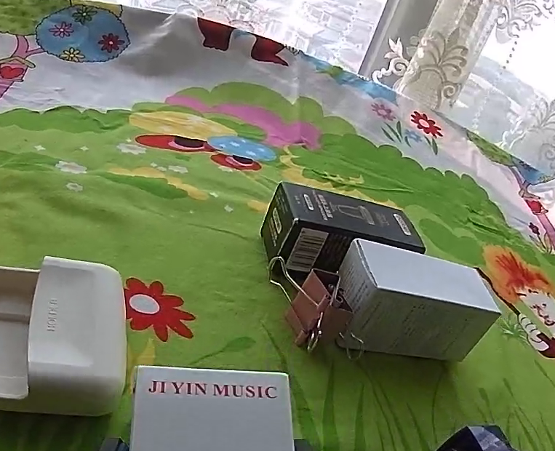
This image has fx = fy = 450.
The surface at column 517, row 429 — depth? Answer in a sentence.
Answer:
From the viewpoint of this photo, the surface at column 517, row 429 is 8.4 in away.
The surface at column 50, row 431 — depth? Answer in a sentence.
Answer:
From the viewpoint of this photo, the surface at column 50, row 431 is 4.9 in away.
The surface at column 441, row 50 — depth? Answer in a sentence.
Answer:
From the viewpoint of this photo, the surface at column 441, row 50 is 19.7 in away.
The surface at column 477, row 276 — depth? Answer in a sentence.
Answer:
From the viewpoint of this photo, the surface at column 477, row 276 is 9.2 in away.
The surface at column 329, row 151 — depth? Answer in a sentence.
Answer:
From the viewpoint of this photo, the surface at column 329, row 151 is 16.3 in away.
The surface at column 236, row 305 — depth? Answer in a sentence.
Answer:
From the viewpoint of this photo, the surface at column 236, row 305 is 8.3 in away.
